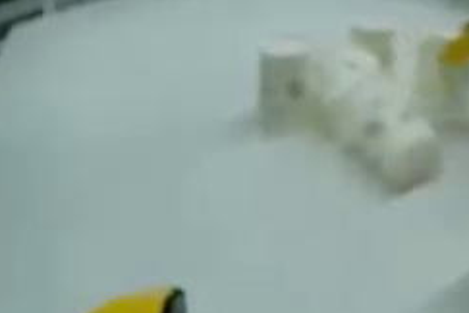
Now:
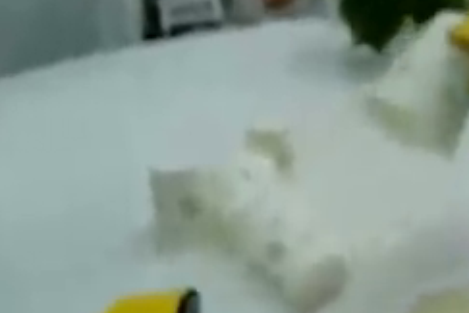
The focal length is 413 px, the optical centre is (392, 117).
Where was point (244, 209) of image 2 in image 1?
[344, 96]
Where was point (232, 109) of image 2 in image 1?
[334, 23]
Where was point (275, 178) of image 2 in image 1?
[376, 72]
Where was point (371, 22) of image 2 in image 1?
out of view
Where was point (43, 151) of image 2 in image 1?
[145, 55]
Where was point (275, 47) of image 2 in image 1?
out of view
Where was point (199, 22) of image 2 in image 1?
out of view
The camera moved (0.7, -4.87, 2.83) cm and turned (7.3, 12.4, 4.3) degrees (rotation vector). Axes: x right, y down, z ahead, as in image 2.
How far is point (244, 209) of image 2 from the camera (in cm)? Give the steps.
In image 1: (344, 96)
Lens distortion: too large to triangulate
Estimated depth: about 32.6 cm
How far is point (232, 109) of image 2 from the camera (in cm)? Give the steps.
In image 1: (334, 23)
Lens distortion: too large to triangulate
Estimated depth: about 65.2 cm
